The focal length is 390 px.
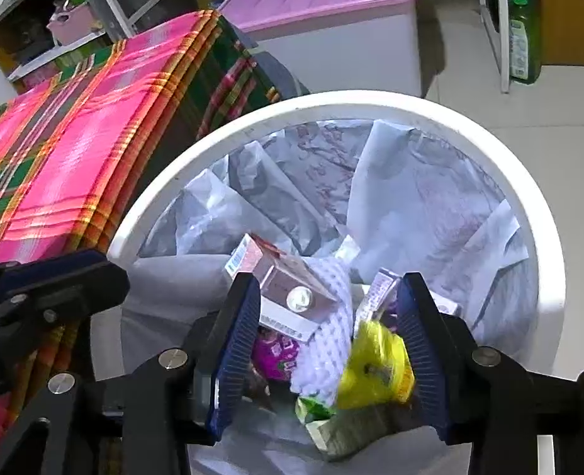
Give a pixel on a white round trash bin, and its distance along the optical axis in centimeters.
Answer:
(542, 231), 14.4 centimeters

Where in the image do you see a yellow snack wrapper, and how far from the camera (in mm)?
[374,363], 205 mm

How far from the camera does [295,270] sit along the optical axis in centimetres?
24.0

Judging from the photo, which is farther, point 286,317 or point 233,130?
point 233,130

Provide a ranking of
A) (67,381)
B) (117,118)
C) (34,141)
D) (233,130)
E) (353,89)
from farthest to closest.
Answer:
(353,89), (34,141), (117,118), (233,130), (67,381)

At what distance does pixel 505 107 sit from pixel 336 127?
0.786 m

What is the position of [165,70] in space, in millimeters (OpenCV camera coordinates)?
(-113, -141, 301)

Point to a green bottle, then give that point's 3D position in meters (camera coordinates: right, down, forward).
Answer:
(520, 42), at (0.549, -0.458, 0.726)

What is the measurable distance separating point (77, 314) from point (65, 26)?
1207 mm

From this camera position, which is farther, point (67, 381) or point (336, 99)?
point (336, 99)

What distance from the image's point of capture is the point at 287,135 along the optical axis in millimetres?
259

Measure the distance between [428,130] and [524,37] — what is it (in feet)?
2.610

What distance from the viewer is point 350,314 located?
0.247 m

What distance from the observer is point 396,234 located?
279 millimetres

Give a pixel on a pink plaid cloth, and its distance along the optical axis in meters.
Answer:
(64, 168), 0.264 meters

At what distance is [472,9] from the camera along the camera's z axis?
104.6 centimetres

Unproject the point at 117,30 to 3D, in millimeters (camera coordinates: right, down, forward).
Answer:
(-532, -584, 939)

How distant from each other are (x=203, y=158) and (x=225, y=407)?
7.88 inches

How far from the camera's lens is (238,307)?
104 millimetres

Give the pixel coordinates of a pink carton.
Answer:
(287, 275)

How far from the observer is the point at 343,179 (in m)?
0.281

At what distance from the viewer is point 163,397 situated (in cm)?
7.1
